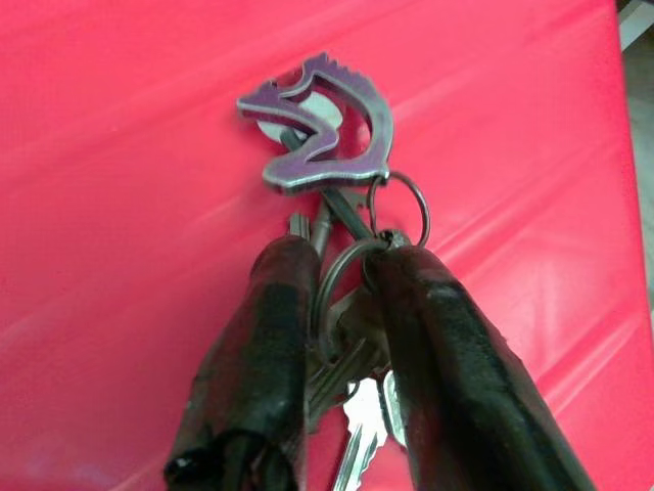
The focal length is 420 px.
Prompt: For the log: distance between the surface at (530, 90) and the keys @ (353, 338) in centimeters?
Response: 11.6 centimetres

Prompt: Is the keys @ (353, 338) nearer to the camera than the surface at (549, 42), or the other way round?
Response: the keys @ (353, 338)

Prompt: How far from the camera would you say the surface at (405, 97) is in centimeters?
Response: 14.2 centimetres

